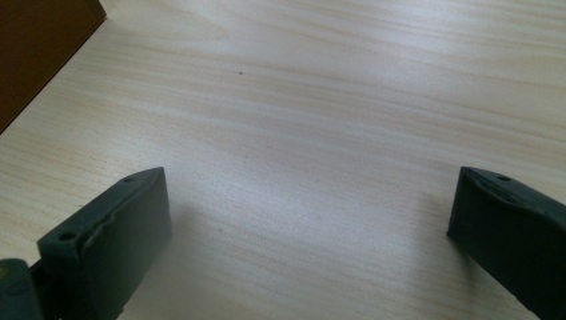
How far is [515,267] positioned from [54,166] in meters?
0.147

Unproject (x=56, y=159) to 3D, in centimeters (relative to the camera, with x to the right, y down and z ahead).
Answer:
(-8.7, 0.0, 11.1)

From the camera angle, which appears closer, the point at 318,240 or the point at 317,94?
the point at 318,240

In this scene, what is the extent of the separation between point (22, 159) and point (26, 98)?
1.14 inches

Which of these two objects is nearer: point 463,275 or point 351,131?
point 463,275

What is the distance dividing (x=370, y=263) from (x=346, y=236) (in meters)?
0.011

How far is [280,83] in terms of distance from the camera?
0.415 feet

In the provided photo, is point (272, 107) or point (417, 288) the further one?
point (272, 107)

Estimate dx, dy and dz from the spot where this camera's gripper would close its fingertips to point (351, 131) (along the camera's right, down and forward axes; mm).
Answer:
(18, -18, 2)

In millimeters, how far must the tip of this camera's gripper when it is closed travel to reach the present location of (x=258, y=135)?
25

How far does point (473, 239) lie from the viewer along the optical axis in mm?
75

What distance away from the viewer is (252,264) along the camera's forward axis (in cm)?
9.2

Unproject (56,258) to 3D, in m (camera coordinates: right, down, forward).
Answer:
(-0.041, 0.018, 0.052)

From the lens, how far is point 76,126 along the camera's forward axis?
0.117 metres

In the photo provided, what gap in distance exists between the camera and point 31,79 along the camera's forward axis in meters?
0.121

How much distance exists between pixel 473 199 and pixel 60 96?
0.157 metres

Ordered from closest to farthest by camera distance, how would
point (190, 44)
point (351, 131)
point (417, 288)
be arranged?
1. point (417, 288)
2. point (351, 131)
3. point (190, 44)

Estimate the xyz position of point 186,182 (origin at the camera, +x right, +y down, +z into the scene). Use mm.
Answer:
(-35, 8, 106)

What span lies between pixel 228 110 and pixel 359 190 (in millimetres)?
61

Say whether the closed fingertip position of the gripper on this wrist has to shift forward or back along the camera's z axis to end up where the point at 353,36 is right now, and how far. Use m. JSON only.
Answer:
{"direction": "forward", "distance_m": 0.027}

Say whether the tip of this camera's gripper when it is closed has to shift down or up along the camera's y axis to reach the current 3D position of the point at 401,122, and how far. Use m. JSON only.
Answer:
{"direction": "up", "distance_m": 0.022}

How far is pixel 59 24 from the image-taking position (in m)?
0.126

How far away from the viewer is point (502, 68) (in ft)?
0.425

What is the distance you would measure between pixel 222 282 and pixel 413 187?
0.072 meters

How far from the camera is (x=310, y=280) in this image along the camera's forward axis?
8.9cm

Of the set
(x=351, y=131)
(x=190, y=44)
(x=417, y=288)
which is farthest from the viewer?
(x=190, y=44)

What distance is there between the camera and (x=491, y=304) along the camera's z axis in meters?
0.087
